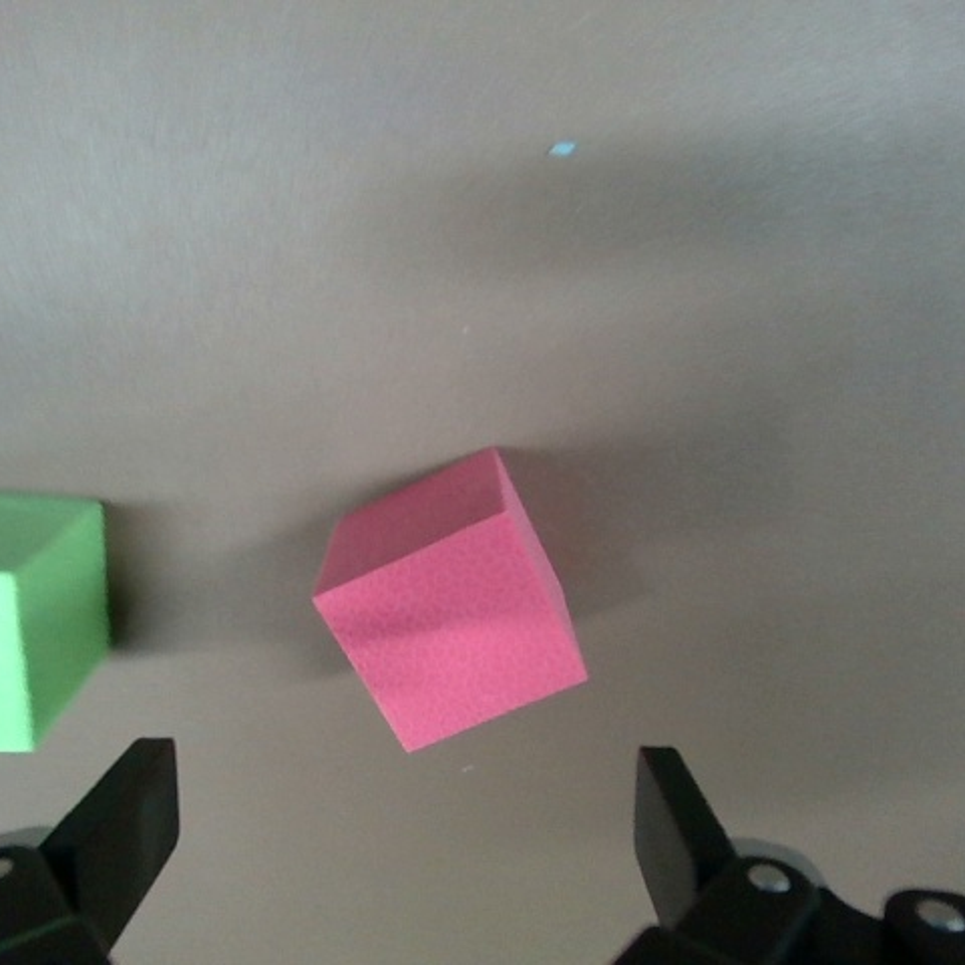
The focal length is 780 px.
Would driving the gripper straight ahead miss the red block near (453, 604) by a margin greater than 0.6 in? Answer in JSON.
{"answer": true}

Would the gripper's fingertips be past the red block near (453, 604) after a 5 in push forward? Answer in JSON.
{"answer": true}

